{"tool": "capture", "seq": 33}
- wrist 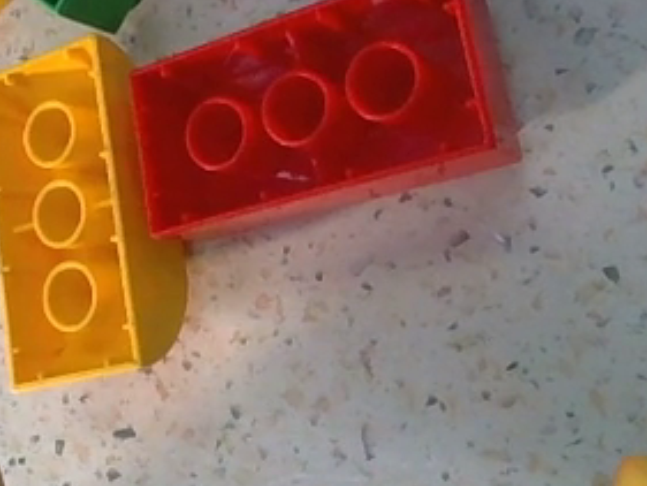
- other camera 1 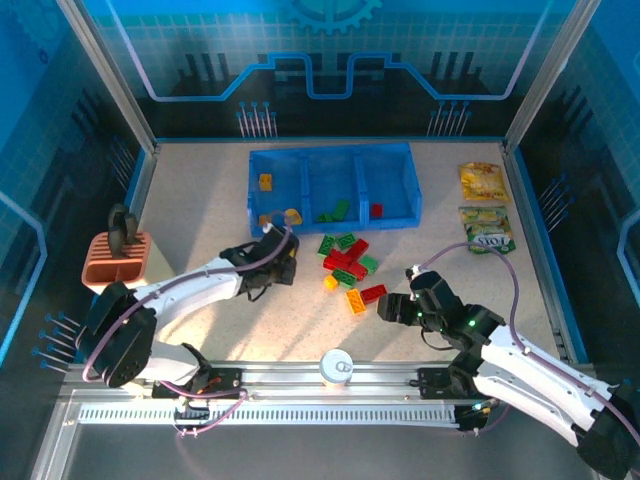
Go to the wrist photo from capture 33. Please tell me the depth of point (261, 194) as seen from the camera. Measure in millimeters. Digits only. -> 156
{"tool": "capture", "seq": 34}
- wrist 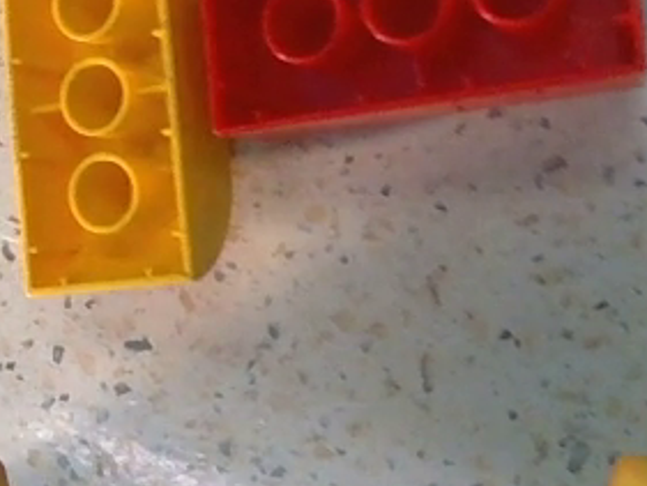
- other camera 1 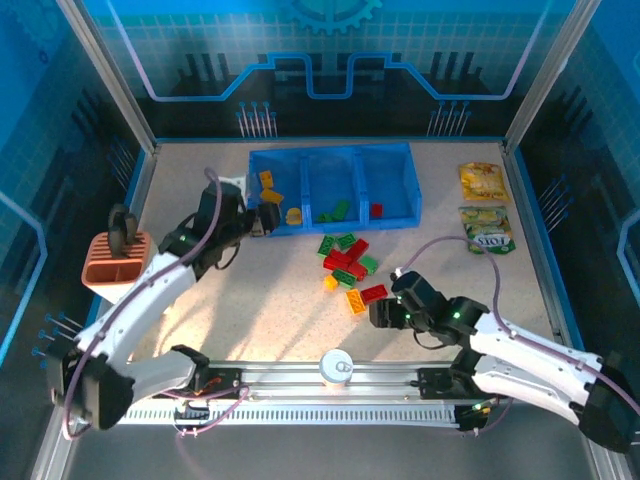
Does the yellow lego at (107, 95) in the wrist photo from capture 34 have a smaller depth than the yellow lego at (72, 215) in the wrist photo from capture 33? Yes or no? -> yes
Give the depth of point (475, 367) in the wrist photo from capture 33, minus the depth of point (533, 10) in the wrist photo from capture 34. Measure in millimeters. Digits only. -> 29
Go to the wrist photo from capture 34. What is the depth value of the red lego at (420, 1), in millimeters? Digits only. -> 132
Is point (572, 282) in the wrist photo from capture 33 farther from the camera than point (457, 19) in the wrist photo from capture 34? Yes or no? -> yes
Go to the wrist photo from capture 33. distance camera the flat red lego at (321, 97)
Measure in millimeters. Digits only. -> 152
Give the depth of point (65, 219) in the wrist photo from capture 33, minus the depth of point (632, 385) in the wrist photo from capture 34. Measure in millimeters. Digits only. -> 30
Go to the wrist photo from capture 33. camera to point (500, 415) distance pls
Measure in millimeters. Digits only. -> 156
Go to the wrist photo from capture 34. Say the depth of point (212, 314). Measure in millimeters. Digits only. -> 165
